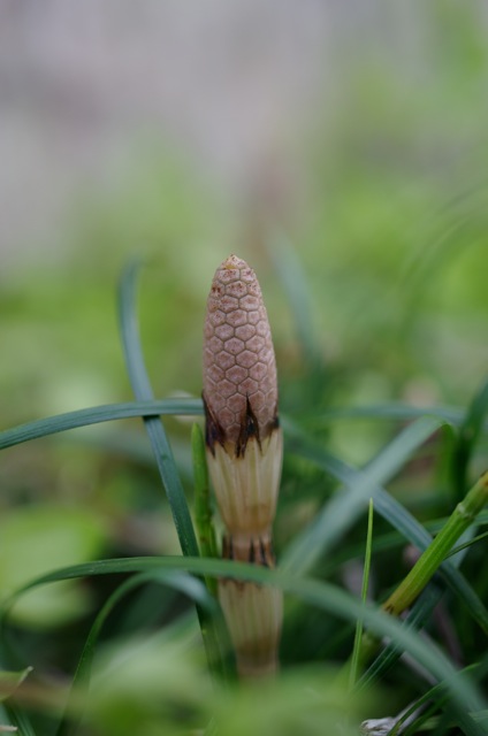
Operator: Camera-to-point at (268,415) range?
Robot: approx. 20.6cm
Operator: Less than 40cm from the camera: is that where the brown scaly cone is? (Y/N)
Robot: Y
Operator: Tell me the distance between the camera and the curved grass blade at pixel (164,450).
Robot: approx. 21.9cm
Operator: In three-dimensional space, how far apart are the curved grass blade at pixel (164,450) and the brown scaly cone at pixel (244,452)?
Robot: approx. 1.9cm
